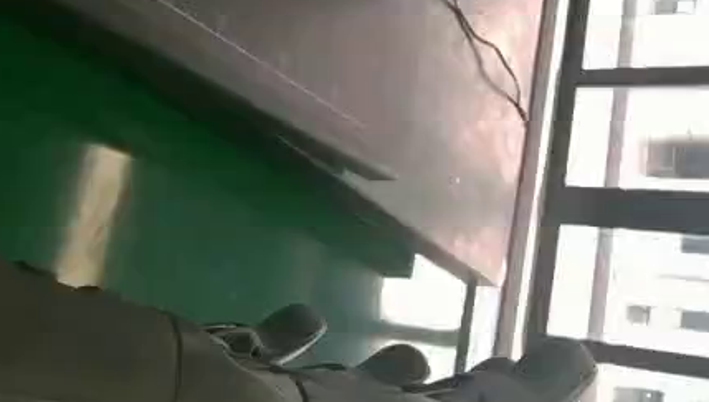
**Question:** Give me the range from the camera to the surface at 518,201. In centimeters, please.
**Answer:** about 83.5 cm

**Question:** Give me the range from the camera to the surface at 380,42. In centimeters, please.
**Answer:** about 47.0 cm

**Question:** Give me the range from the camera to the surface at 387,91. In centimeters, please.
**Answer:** about 48.3 cm

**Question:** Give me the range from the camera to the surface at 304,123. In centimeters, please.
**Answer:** about 40.8 cm

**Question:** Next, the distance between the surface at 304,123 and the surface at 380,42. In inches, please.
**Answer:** about 3.9 in

